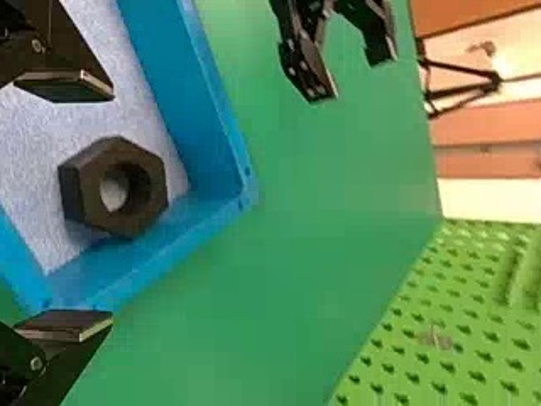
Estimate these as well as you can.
Judging by eye, the point at (440, 43) is 233 centimeters from the camera.
Judging by eye, the point at (533, 340) is 66 centimeters from the camera.
Judging by eye, the point at (205, 122) is 38 centimeters from the camera.
Judging by eye, the point at (316, 80) is 26 centimeters from the camera.
Judging by eye, the point at (423, 44) is 238 centimeters from the camera.
